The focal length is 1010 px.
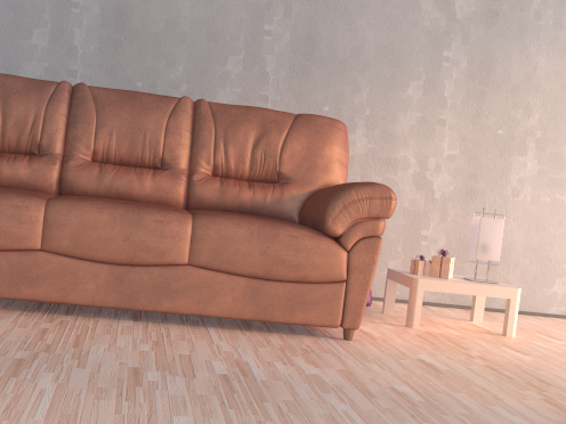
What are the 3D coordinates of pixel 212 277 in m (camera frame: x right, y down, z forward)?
(-0.28, 0.26, 4.00)

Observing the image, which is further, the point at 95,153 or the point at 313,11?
the point at 313,11

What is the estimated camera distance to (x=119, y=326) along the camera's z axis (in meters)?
3.83

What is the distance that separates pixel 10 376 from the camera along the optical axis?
2743 millimetres

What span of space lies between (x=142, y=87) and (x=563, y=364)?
2804 millimetres

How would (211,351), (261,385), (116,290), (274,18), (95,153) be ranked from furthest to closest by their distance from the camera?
(274,18), (95,153), (116,290), (211,351), (261,385)

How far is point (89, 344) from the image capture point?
337cm

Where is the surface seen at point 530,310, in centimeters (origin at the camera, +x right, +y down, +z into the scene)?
(149, 60, 603)

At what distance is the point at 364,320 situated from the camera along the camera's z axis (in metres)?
4.85

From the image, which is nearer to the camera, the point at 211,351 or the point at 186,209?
the point at 211,351

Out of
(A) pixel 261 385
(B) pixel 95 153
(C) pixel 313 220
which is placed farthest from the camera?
(B) pixel 95 153

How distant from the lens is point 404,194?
589 cm

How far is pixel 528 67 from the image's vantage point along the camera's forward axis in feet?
19.6

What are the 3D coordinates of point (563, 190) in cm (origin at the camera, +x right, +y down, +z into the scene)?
(169, -13, 603)

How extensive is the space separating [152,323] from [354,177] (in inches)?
84.7

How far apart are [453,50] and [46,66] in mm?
2296

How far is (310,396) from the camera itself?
290cm

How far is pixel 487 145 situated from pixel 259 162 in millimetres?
1808

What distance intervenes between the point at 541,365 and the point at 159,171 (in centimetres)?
189

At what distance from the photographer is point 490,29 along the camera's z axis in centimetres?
592

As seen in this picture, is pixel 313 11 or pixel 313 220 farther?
pixel 313 11

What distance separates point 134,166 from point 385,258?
5.99 feet

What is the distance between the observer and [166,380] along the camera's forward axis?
9.56ft
